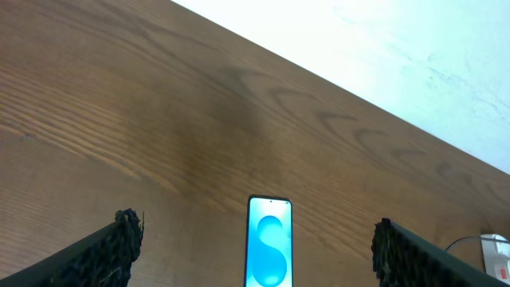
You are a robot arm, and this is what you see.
**How far is it, along the gripper's heading, from the fingertips to the phone at <268, 257>? Use inches. A rough figure will do.**
8 inches

**Report the horizontal and vertical correction that brings the gripper in line with the phone at <268, 257>. Use inches. A rough figure will do.**
1 inch right and 10 inches down

